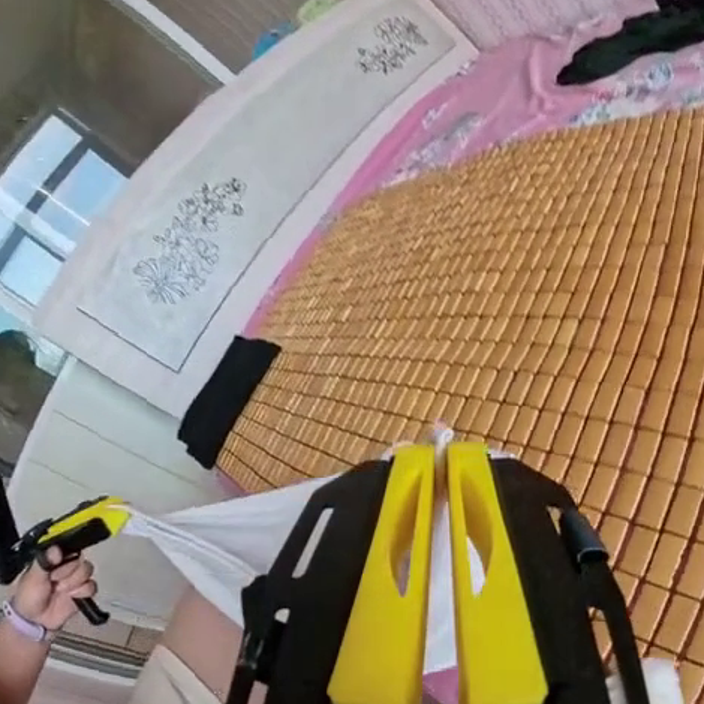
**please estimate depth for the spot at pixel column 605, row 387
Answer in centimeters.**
About 39.7 cm

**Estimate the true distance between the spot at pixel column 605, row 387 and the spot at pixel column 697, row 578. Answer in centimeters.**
About 22.5 cm

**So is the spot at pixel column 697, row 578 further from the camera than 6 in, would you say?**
Yes

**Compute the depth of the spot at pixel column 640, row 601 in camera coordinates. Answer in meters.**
About 0.245 m

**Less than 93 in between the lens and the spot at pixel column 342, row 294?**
Yes

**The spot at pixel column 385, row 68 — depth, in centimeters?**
About 168.1 cm

